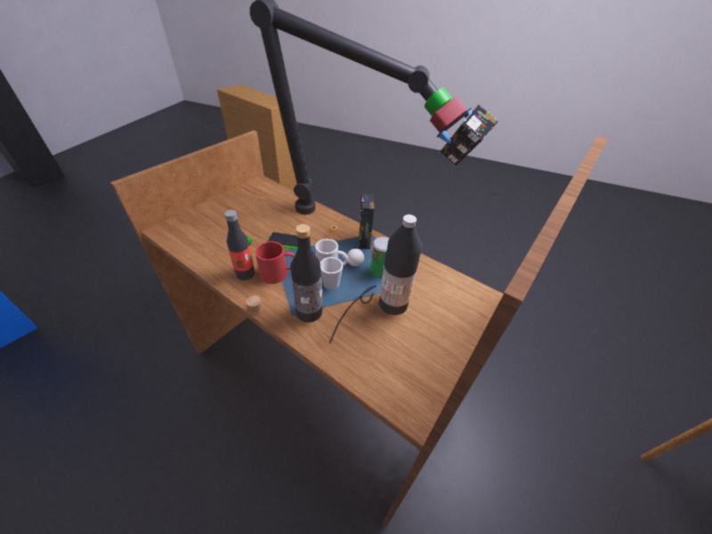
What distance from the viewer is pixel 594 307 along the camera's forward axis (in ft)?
6.894

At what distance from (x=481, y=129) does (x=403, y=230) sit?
1.280ft

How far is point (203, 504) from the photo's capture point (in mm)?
1276

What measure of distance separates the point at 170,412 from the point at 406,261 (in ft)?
4.469

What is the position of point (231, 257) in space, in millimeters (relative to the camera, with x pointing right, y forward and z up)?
(-367, 988, 28)

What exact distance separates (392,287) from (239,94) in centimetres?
224.5

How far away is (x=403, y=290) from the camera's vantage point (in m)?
0.903

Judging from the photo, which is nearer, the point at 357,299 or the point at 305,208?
the point at 357,299

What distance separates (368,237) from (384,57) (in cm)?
53.5

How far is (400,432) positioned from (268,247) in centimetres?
63.7

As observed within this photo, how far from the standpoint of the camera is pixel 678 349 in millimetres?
1902

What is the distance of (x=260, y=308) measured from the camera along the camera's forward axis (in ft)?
3.091

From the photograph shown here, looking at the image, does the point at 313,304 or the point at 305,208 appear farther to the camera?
the point at 305,208

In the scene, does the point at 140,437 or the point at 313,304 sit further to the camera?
the point at 140,437

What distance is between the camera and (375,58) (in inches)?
38.07

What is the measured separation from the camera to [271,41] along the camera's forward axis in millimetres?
941

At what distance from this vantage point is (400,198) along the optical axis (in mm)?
2907

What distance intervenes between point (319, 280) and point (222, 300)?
1.021m

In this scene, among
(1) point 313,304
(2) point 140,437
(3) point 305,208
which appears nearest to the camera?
(1) point 313,304

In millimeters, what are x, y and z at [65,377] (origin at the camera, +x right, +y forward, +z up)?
(-1396, 1608, -532)

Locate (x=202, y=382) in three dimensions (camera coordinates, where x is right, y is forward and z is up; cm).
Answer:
(-74.5, 162.5, -55.9)

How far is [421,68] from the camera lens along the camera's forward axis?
1.002 m

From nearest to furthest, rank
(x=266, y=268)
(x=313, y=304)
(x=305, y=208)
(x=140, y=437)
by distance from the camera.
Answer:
1. (x=313, y=304)
2. (x=266, y=268)
3. (x=305, y=208)
4. (x=140, y=437)
